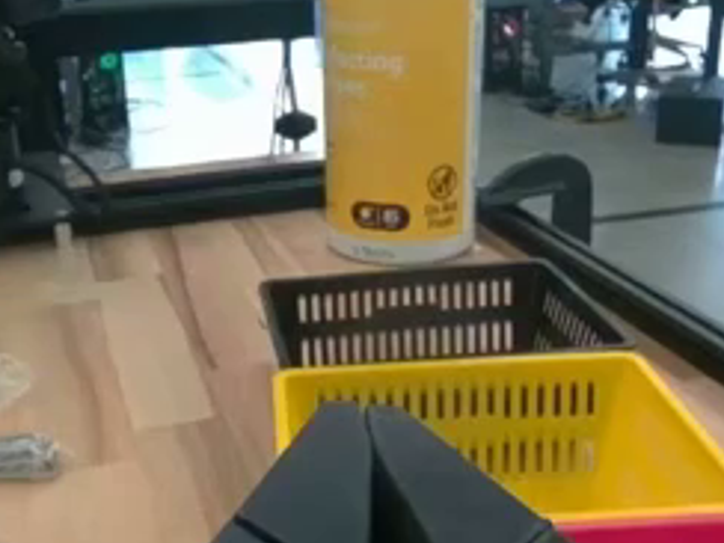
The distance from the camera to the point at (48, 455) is 42.2 centimeters.
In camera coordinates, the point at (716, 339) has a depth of 51.5 centimeters.
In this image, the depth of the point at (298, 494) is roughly 8.0 centimeters.
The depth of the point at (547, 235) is 67.2 centimeters.
